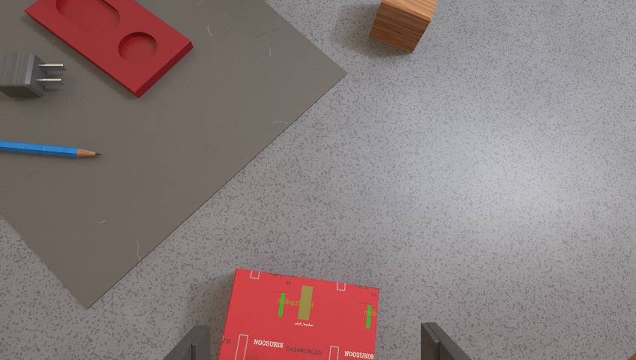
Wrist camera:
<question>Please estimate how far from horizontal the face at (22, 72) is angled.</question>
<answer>0°</answer>
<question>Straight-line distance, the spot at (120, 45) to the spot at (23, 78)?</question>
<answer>2.8 inches</answer>
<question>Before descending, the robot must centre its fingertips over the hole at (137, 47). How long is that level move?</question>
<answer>9.7 inches</answer>
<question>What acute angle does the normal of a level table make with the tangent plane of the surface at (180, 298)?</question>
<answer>90°</answer>
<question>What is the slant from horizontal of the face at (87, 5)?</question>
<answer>0°</answer>
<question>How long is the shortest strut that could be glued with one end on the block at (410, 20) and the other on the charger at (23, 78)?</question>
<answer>9.9 inches</answer>
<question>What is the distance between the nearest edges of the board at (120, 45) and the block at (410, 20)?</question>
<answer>6.2 inches</answer>
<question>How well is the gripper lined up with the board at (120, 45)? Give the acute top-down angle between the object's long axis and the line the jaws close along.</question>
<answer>37°</answer>
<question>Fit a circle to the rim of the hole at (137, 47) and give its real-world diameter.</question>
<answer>1.2 inches</answer>
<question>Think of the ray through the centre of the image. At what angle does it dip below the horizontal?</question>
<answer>73°</answer>
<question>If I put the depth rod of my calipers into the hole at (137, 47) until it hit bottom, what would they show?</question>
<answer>0.2 inches</answer>
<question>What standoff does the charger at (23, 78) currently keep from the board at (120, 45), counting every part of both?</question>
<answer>0.6 inches</answer>
